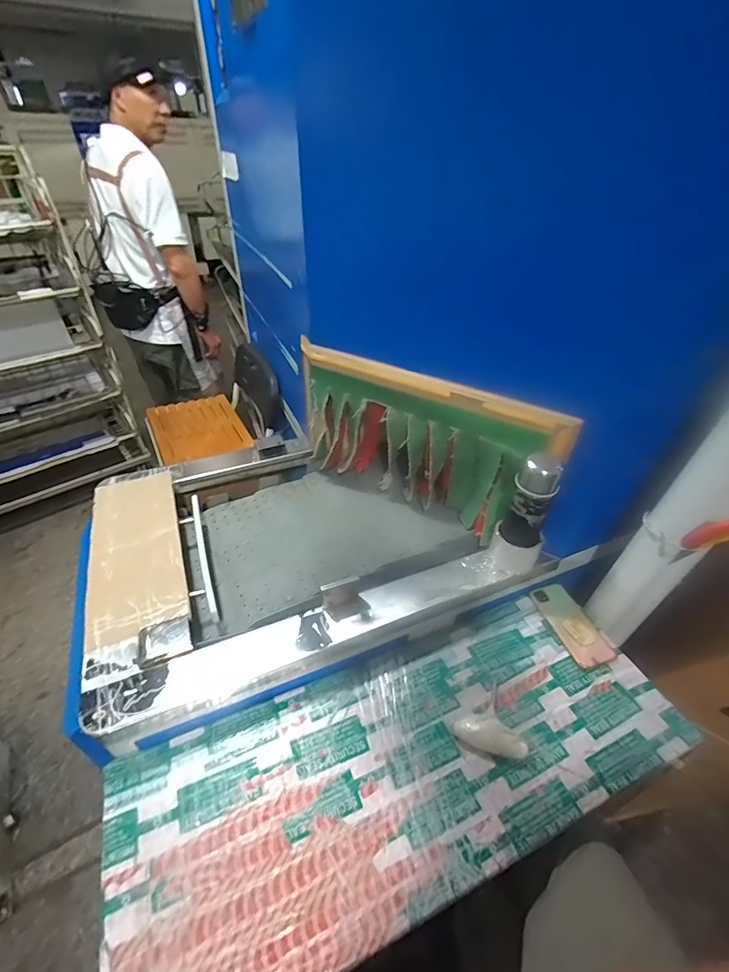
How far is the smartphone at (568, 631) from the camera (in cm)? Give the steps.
Opposite edges: (542, 588), (602, 664)
Actual span across the line of sight ≈ 18.2 cm
Span in pixels = √((602 − 542)² + (664 − 588)²) = 97 px
Focal length ≈ 430 px
Depth = focal length × actual span / span in pixels = 430 × 18.2 / 97 = 80.7 cm
